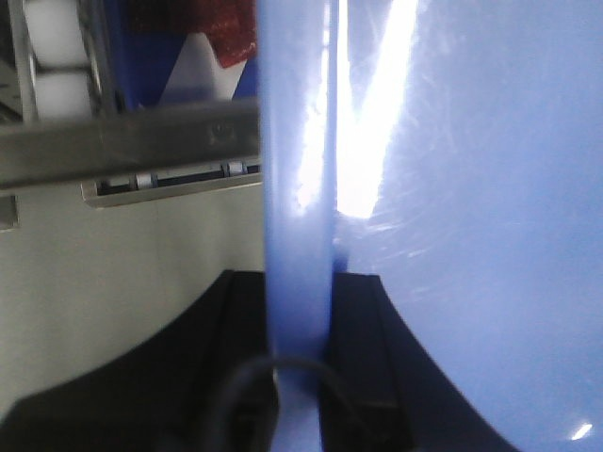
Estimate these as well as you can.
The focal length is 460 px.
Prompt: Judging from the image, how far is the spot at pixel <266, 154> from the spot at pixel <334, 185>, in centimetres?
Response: As the crow flies, the spot at pixel <266, 154> to the spot at pixel <334, 185> is 1.4 cm.

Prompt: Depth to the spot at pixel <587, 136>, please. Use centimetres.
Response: Looking through the camera, the spot at pixel <587, 136> is about 15.3 cm away.

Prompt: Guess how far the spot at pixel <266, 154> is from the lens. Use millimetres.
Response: The spot at pixel <266, 154> has a depth from the camera of 85 mm.

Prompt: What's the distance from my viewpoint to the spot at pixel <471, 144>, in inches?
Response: The estimated depth of the spot at pixel <471, 144> from the camera is 5.6 in.

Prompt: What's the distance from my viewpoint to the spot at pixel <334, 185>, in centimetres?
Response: The camera is separated from the spot at pixel <334, 185> by 8.8 cm.

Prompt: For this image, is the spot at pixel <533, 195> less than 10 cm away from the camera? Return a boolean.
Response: false

